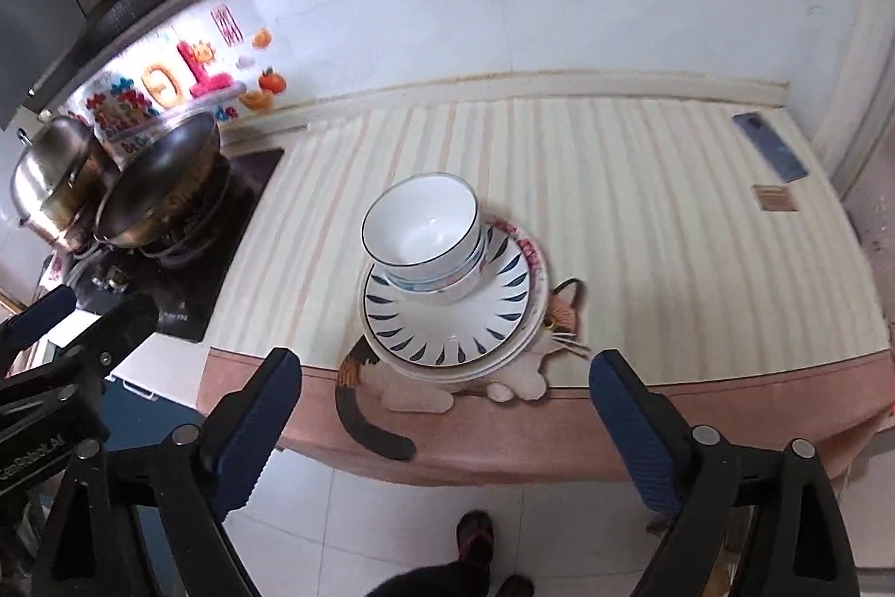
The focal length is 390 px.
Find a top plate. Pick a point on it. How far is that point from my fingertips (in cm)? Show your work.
Where the fingertips would meet: pixel (446, 353), depth ≈ 12.9 cm
Top plate: pixel (455, 333), depth ≈ 39.7 cm
Ahead = object depth - fingertip depth = 39.7 - 12.9 = 26.8 cm
Right of the fingertips ≈ 1.1 cm
Down from the fingertips ≈ 5.5 cm
Straight-line distance = √(ahead² + right² + down²) = √(26.8² + 1.1² + 5.5²) = 27.4 cm
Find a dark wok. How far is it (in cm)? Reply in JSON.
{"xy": [156, 188], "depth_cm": 61.0}
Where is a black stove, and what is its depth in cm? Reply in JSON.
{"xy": [181, 270], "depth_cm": 57.3}
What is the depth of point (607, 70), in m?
0.560
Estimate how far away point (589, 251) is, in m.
0.440
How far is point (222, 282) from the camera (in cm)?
53.8
